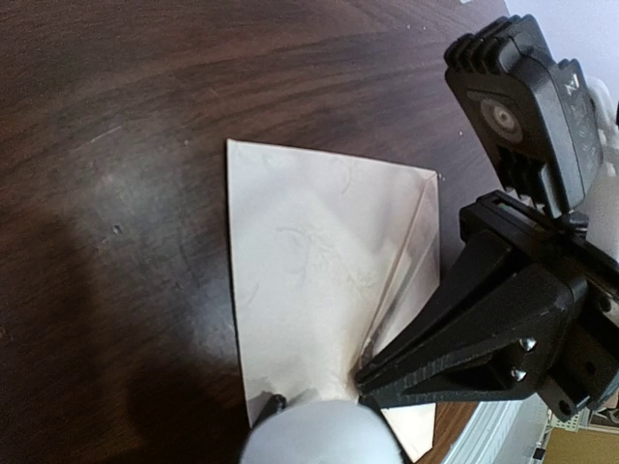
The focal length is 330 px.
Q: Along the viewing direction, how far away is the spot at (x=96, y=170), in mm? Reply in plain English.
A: The spot at (x=96, y=170) sits 64 mm from the camera.
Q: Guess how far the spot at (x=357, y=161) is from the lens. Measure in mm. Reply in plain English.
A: The estimated depth of the spot at (x=357, y=161) from the camera is 122 mm.
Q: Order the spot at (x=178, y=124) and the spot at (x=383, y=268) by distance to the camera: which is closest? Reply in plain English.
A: The spot at (x=178, y=124) and the spot at (x=383, y=268) differ in depth, and the closer of them is the spot at (x=178, y=124).
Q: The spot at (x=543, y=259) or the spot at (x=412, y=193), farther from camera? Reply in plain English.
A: Between the spot at (x=543, y=259) and the spot at (x=412, y=193), the greater distance from the camera belongs to the spot at (x=412, y=193).
